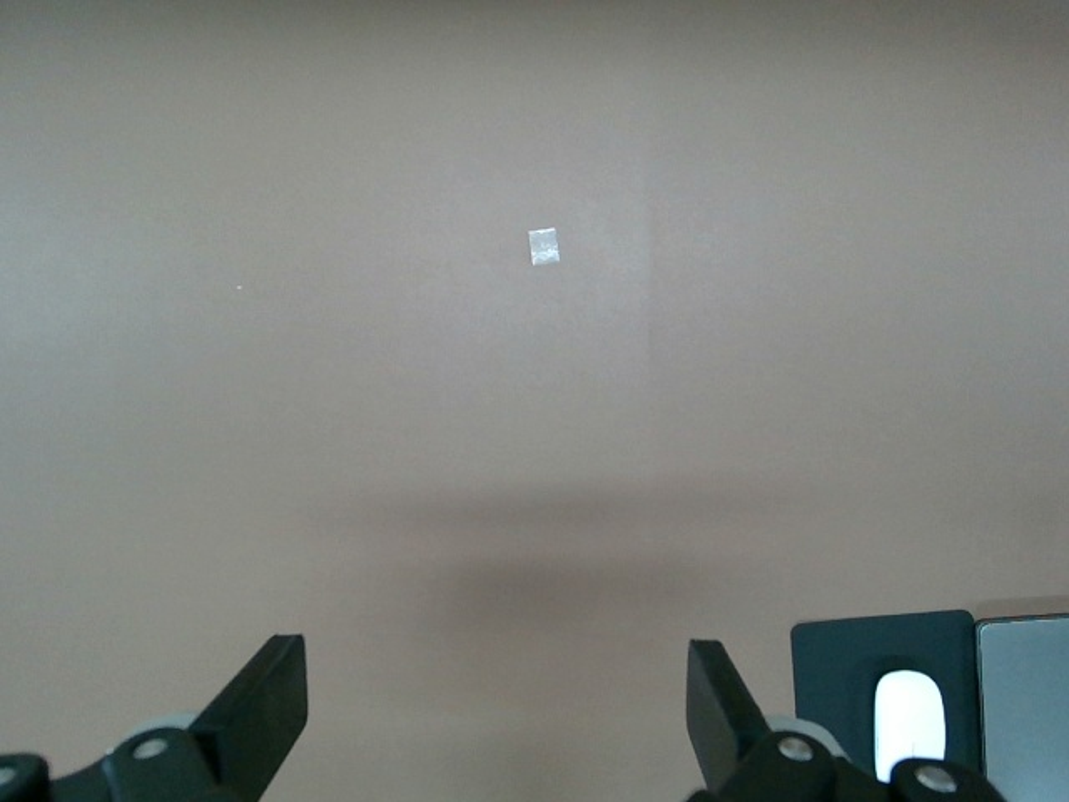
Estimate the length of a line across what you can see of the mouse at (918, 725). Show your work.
Physical span ≈ 6.0 cm
Edge pixels: (874, 725), (944, 725)
Span in pixels = 944 − 874 = 70 px
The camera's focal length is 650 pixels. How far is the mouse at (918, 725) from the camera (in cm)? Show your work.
Depth = focal length × physical span ÷ span in pixels = 650 × 6.0 ÷ 70 = 55.7 cm
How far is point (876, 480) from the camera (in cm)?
57.4
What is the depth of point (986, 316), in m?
0.556
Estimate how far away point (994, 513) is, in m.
0.570
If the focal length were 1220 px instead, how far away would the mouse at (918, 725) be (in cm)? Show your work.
Depth = focal length × physical span ÷ span in pixels = 1220 × 6.0 ÷ 70 = 104.6 cm
